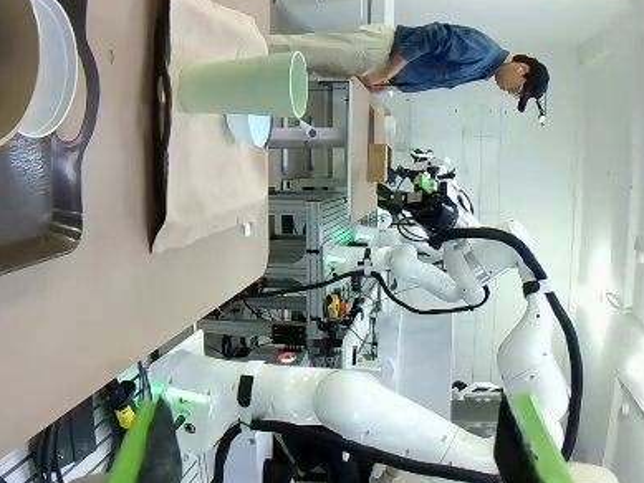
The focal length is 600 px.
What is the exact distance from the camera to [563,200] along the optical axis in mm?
4667

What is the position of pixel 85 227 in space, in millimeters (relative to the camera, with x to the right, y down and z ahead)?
(-244, -14, 586)

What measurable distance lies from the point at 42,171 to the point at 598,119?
440.5 centimetres

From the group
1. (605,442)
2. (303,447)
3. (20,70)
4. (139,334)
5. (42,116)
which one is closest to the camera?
(20,70)

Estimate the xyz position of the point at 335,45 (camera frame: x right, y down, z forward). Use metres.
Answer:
(0.049, -0.879, 2.601)

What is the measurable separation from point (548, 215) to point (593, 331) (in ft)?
3.69

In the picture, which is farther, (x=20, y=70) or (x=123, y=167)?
(x=123, y=167)

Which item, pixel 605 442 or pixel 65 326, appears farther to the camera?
pixel 605 442

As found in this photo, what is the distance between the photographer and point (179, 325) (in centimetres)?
81.8

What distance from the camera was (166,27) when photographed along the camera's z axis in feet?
2.21

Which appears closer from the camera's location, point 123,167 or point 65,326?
point 65,326

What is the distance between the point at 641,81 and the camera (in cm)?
329.2

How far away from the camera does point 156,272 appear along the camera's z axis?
0.75 metres

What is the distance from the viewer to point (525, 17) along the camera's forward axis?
3.88 m

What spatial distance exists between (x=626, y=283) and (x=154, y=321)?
3.44 meters

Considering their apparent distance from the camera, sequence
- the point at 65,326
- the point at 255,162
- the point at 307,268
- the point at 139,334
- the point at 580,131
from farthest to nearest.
the point at 580,131, the point at 307,268, the point at 255,162, the point at 139,334, the point at 65,326

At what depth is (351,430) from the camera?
0.96 meters

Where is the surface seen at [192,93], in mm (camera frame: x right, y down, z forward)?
(-171, -193, 762)

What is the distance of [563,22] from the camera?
3870 mm

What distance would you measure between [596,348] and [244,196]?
3.72 metres

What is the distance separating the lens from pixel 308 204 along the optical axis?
253.2 centimetres

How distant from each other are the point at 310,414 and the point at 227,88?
0.58 m

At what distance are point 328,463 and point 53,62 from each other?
2.80m
